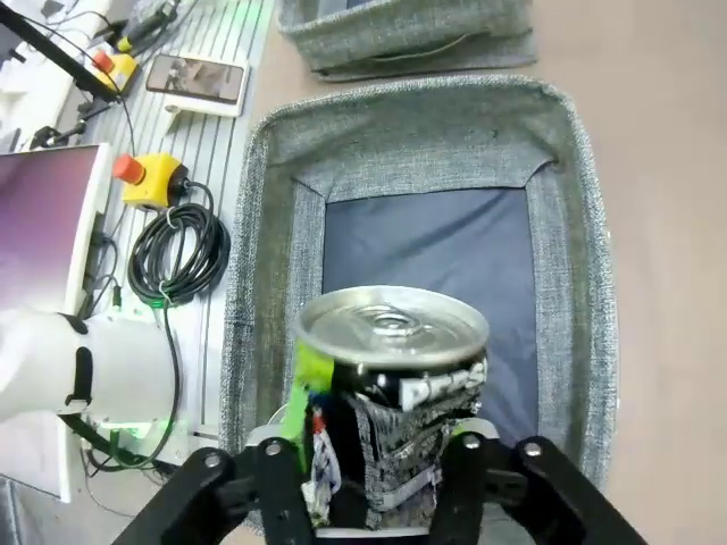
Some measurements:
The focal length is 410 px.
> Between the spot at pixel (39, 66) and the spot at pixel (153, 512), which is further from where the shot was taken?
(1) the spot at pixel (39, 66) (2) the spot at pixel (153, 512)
(1)
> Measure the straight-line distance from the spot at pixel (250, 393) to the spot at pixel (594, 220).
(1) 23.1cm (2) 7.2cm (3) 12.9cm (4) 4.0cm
(1)
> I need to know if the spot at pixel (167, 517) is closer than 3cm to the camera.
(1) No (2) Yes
(1)
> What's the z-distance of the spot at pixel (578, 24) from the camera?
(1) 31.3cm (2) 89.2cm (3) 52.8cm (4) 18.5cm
(1)
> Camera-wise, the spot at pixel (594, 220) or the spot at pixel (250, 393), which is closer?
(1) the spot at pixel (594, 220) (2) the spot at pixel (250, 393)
(1)
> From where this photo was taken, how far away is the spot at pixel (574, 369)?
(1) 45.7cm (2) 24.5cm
(2)
